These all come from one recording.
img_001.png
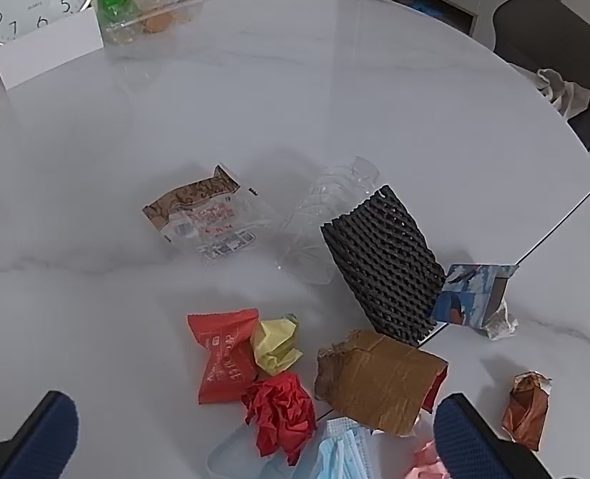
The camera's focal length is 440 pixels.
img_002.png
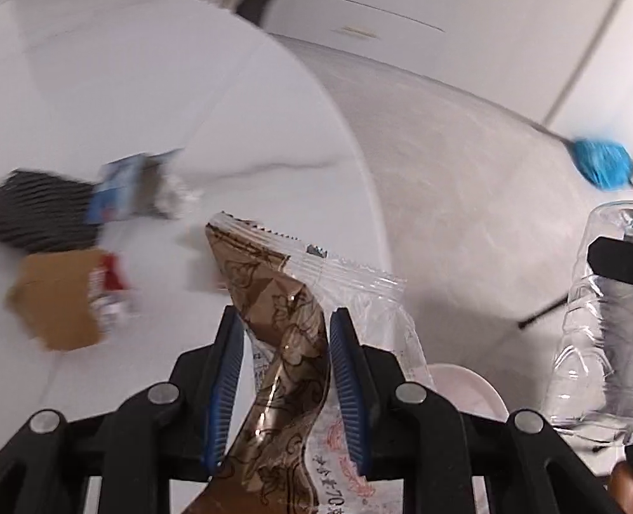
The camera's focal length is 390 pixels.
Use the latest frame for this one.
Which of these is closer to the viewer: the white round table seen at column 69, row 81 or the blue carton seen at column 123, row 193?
the blue carton
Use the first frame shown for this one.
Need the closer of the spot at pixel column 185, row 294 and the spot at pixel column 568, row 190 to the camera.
the spot at pixel column 185, row 294
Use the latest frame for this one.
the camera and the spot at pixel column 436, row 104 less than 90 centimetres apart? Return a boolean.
false
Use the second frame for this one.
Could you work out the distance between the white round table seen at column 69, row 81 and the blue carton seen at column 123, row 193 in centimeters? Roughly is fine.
27 centimetres
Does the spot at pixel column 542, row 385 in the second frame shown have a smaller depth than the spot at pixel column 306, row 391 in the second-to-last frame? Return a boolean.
false
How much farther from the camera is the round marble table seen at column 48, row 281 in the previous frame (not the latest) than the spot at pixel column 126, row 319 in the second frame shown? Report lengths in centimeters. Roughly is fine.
11 centimetres
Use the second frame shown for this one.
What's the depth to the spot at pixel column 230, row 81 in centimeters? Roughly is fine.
45 centimetres
